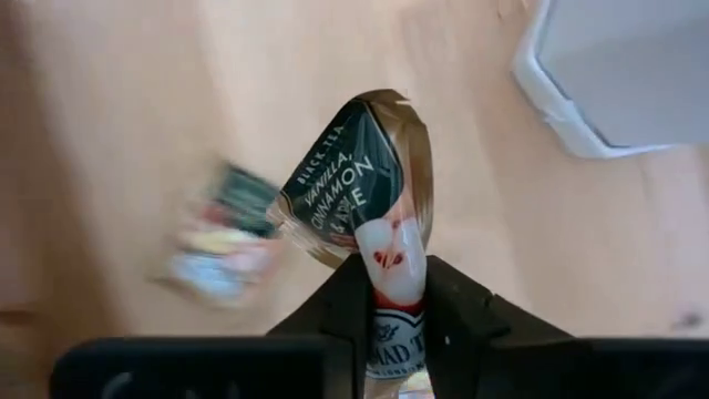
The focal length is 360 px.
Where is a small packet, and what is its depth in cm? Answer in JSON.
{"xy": [223, 262], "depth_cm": 19.2}
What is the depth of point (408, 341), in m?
0.086
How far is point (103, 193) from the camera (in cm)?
19.7
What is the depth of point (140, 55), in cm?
20.0
